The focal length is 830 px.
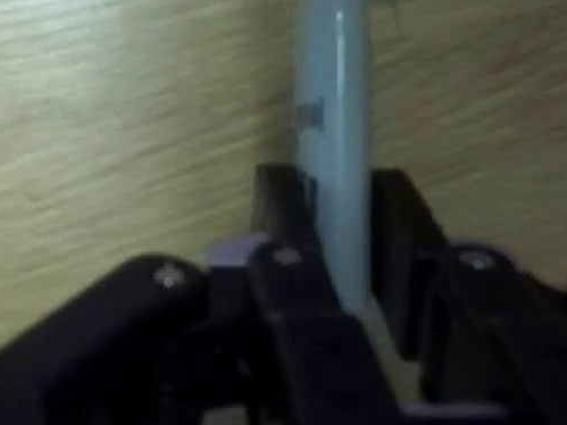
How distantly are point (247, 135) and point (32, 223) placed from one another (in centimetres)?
6.8

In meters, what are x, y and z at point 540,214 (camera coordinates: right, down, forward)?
(0.078, 0.000, 0.273)

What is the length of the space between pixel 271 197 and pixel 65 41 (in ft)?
0.352

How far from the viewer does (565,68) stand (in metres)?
0.270

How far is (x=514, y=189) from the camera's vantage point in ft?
0.886

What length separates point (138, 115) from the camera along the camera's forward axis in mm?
239

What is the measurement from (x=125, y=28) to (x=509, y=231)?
0.438 feet

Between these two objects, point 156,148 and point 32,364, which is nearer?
point 32,364

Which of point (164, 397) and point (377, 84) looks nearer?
point (164, 397)

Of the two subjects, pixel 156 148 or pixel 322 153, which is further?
pixel 156 148

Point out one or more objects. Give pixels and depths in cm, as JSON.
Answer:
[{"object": "marker", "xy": [336, 140], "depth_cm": 16.8}]

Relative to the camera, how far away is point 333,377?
9.6cm

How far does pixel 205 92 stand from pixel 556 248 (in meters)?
0.121

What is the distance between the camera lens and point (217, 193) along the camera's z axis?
24.7 centimetres

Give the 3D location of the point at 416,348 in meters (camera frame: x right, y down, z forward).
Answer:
(0.021, 0.022, 0.145)

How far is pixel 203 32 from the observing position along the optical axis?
0.241m

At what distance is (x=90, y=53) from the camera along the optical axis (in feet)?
0.767

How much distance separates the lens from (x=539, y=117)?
0.885ft
